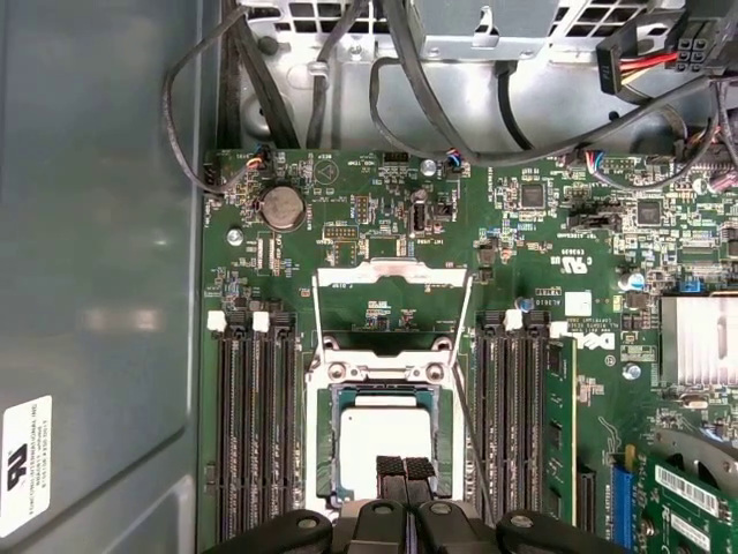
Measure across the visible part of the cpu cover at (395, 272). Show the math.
Actual span ≈ 7.1 cm
Edge pixels: (317, 272), (465, 273)
Span in pixels = √((465 - 317)² + (273 - 272)²) = 148 px
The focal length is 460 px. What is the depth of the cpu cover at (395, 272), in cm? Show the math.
Depth = focal length · actual span / span in pixels = 460 · 7.1 / 148 = 22.1 cm
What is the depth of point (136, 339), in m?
0.167
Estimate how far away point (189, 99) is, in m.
0.211
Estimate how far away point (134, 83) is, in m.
0.163
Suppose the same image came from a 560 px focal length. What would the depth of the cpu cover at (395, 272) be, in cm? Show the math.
Depth = focal length · actual span / span in pixels = 560 · 7.1 / 148 = 26.9 cm
